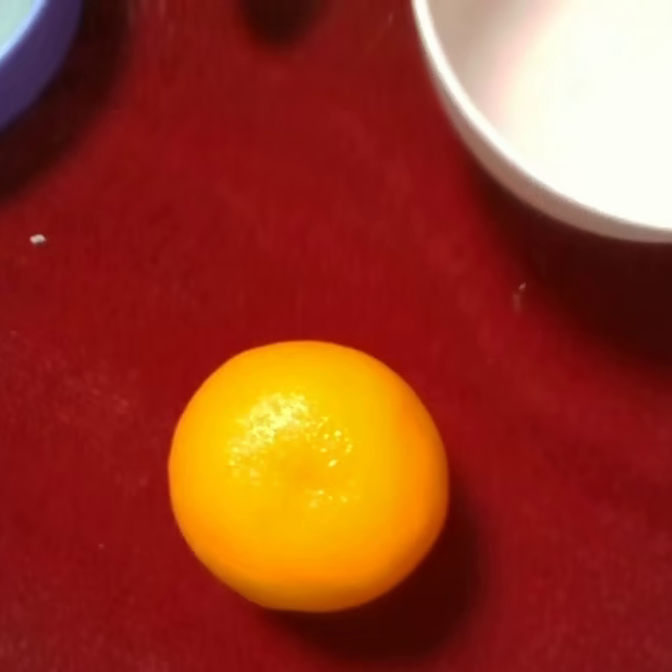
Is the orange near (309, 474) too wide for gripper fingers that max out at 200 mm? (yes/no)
No.
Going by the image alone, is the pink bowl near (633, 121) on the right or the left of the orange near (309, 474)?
Right.
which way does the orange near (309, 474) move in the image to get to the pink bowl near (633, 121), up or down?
Up.
